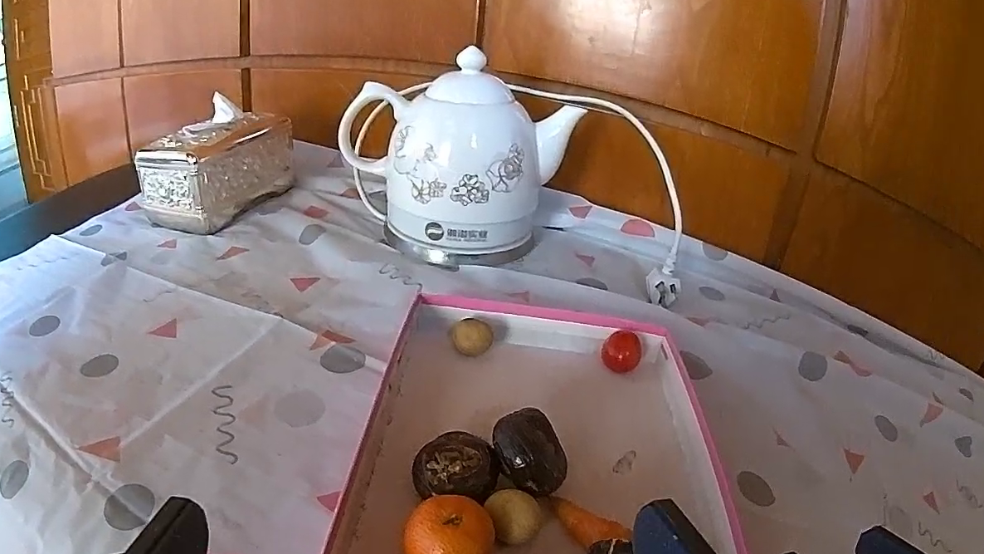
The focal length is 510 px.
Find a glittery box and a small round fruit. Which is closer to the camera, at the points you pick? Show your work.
Glittery box: at (205, 174), depth: about 47.3 cm
Small round fruit: at (449, 530), depth: about 19.5 cm
Compare the depths: 19.5 < 47.3
Answer: small round fruit
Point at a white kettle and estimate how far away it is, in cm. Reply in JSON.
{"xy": [467, 162], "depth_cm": 40.9}
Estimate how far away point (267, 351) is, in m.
0.343
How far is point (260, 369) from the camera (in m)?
0.329
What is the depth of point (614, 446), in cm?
28.0
